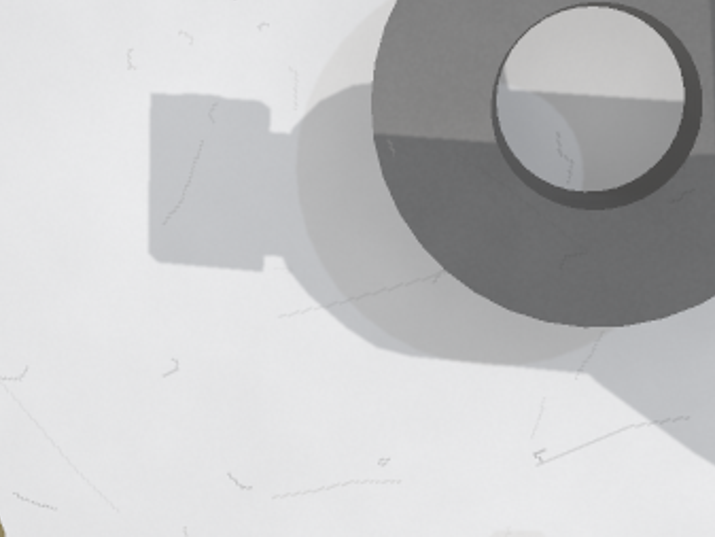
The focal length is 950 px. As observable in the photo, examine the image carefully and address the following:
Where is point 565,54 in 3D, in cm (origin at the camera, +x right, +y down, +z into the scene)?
(3.6, -3.7, 15.9)

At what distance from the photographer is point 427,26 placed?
14.4 centimetres

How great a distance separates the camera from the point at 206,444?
190 mm

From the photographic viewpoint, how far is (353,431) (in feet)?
0.60

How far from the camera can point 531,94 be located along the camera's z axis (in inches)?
6.38

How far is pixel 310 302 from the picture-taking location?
179mm

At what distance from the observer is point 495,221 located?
14.9 centimetres

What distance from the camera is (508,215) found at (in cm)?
14.9

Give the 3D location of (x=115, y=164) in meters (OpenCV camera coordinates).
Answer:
(-0.045, -0.020, 0.180)

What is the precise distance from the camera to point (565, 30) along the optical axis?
15.9 cm

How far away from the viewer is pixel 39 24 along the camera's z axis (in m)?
0.18

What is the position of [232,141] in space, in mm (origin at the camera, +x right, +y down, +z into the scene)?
(-23, -24, 174)
